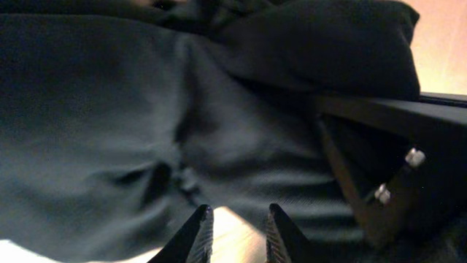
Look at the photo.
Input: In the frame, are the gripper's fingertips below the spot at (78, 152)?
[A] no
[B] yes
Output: B
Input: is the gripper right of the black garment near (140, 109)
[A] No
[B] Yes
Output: B
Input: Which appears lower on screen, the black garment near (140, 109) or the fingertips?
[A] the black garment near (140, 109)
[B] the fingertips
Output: B
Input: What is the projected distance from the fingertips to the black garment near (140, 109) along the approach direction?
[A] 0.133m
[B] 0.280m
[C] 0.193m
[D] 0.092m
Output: D
